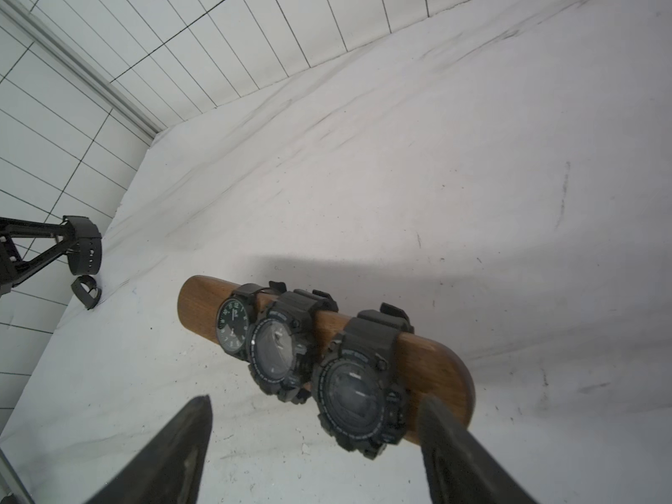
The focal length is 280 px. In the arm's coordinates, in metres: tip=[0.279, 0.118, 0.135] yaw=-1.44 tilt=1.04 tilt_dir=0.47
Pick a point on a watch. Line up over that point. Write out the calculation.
Watch: pixel (360, 394)
Going straight down, the gripper lands at: (404, 412)
Error right in the picture ≈ 0.003 m
Error up in the picture ≈ 0.007 m
Picture right, in the arm's axes = (cos(yaw), sin(yaw)) = (cos(-1.44), sin(-1.44)) = (0.130, -0.991)
Picture up, in the arm's axes = (-sin(yaw), cos(yaw)) = (0.991, 0.130)
Move = error right × picture right + error up × picture up = 0.003 × (0.130, -0.991) + 0.007 × (0.991, 0.130) = (0.007, -0.002) m
New position = tip + move = (0.279, 0.118) + (0.007, -0.002) = (0.286, 0.116) m
Distance to move = √(0.007² + (-0.002)²) = 0.007 m
Already lined up (within 0.02 m)? 0.007 < 0.02, so yes
